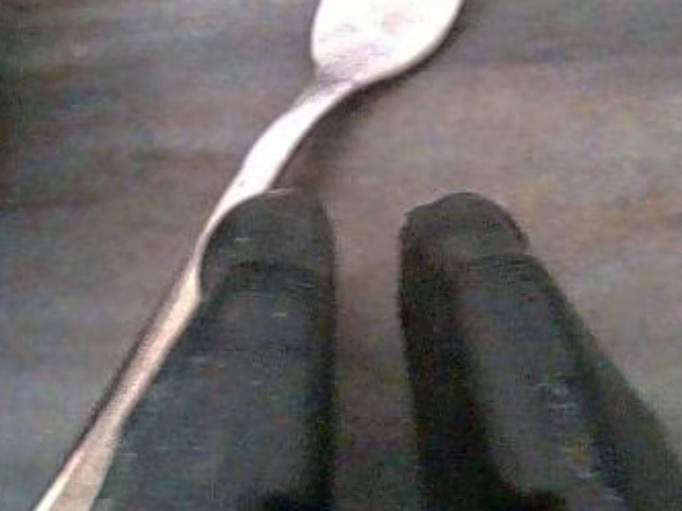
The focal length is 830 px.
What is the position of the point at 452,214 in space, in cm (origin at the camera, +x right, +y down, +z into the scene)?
(1.3, -0.5, 9.9)

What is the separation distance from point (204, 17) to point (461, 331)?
0.249 ft

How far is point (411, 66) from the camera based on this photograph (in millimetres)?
114

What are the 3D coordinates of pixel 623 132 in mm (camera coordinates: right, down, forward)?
(34, -15, 101)

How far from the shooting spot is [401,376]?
90mm

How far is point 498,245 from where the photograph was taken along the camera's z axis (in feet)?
0.305

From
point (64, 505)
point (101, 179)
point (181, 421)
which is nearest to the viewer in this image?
point (181, 421)

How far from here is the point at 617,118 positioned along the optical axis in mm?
102

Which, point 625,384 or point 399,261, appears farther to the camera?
point 399,261

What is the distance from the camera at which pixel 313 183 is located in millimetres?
107

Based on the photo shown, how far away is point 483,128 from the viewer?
0.348ft

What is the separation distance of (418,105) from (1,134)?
0.065m

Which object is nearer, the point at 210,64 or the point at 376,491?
the point at 376,491

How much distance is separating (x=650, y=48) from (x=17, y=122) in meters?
0.093

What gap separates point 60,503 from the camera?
93 mm

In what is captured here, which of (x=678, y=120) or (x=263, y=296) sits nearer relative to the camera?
(x=263, y=296)

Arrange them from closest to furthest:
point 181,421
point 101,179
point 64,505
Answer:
point 181,421 → point 64,505 → point 101,179

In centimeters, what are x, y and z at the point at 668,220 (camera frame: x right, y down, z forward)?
(3.6, -0.4, 9.3)

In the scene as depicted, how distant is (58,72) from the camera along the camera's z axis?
0.428ft

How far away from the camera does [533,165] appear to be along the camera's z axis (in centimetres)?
10.1

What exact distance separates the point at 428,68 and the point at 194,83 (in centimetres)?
3.5

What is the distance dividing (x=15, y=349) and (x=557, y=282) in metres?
0.067

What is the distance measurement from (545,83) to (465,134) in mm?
13
